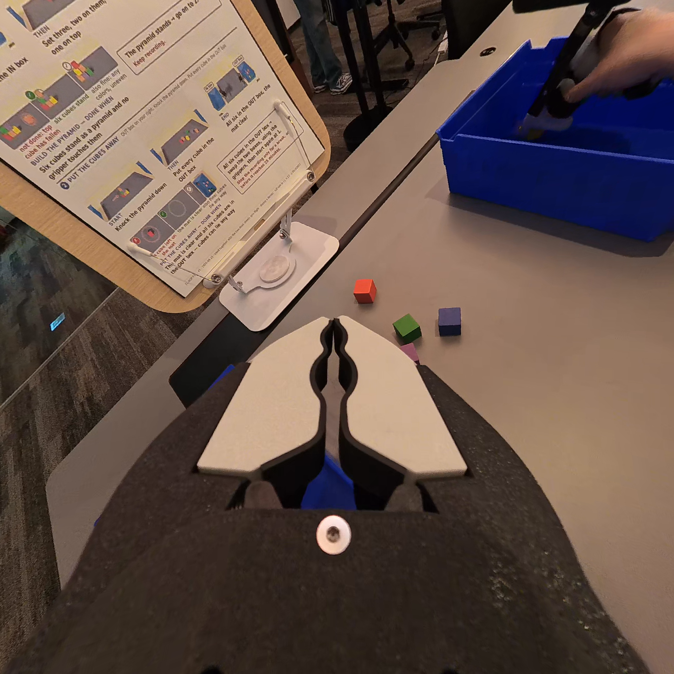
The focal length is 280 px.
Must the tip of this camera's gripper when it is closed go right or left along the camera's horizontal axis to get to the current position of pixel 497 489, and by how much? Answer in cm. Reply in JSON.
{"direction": "right", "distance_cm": 3.6}

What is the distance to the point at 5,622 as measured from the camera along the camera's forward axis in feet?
4.10

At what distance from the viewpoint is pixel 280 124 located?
0.37 m

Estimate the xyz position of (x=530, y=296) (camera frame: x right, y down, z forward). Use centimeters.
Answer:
(23.4, -4.9, 34.3)

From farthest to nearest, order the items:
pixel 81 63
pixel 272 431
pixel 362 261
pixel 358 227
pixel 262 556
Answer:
pixel 358 227, pixel 362 261, pixel 81 63, pixel 272 431, pixel 262 556

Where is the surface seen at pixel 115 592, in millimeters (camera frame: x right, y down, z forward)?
(-33, 38, 43)

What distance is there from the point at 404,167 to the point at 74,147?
19.50 inches

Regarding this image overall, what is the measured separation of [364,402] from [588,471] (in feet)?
0.96

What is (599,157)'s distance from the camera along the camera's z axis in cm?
28.6

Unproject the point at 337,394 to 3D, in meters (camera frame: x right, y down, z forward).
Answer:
(0.001, 0.076, 0.375)

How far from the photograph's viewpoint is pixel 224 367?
1.546ft

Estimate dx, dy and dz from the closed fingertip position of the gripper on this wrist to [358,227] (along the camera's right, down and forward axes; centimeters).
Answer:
(4.0, -19.1, 37.1)

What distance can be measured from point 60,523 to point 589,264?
82.9cm

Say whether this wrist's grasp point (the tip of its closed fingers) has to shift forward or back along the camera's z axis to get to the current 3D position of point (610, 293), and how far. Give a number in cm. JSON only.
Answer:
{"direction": "forward", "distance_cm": 16.8}

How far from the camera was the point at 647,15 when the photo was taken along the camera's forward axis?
0.29 metres

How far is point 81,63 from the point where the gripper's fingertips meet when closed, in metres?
0.36

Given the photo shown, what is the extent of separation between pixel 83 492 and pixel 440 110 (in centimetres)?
96.3

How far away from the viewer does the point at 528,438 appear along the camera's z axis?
279 mm

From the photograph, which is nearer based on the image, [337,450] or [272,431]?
[272,431]

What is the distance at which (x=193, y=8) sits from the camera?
296 millimetres

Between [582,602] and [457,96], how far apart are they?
804 mm

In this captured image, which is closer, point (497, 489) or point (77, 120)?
point (497, 489)

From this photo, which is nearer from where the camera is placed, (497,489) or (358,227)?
(497,489)

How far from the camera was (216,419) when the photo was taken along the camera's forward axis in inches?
2.96

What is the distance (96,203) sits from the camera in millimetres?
292

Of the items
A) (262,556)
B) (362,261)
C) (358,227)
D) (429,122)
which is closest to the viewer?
(262,556)

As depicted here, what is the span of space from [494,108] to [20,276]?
17.049 ft
